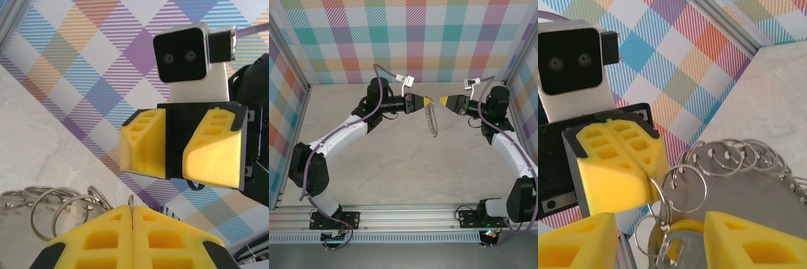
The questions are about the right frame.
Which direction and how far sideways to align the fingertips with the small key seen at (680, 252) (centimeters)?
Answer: 1.0 centimeters right.
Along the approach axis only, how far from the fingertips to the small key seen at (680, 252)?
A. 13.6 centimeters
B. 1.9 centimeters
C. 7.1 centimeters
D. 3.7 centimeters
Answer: B. 1.9 centimeters
